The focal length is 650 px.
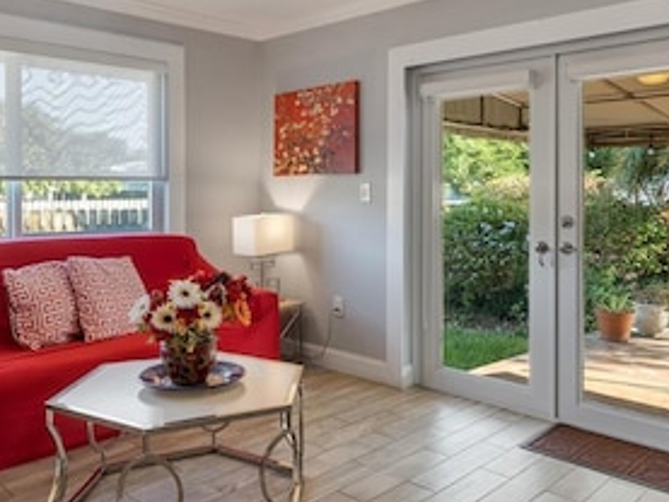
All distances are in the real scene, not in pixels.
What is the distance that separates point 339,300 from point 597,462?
1991 millimetres

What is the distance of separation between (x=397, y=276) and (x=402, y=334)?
367 mm

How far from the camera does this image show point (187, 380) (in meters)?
2.49

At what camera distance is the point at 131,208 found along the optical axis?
4.42 meters

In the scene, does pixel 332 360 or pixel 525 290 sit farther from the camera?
pixel 332 360

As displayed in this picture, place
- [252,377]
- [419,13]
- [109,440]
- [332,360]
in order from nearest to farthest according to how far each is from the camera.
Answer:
[252,377], [109,440], [419,13], [332,360]

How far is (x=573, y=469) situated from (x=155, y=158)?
318 centimetres

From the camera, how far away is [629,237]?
332 centimetres

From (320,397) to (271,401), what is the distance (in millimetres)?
1677

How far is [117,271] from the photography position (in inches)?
147

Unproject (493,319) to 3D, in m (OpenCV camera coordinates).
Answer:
(0.95, 0.40, 3.92)

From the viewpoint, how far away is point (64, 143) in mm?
4023

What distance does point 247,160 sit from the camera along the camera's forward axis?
192 inches

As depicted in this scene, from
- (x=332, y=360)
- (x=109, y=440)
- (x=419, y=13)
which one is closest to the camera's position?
(x=109, y=440)

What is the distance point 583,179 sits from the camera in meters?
3.41

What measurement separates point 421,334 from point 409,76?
165 centimetres

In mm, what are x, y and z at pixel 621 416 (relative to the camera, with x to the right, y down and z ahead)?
(1463, 834, 3354)

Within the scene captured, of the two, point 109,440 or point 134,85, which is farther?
point 134,85

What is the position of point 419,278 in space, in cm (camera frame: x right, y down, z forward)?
(54, 17, 419)

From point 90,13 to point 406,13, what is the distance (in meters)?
1.97

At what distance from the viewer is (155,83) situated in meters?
4.41

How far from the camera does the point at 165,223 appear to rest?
4.50 metres
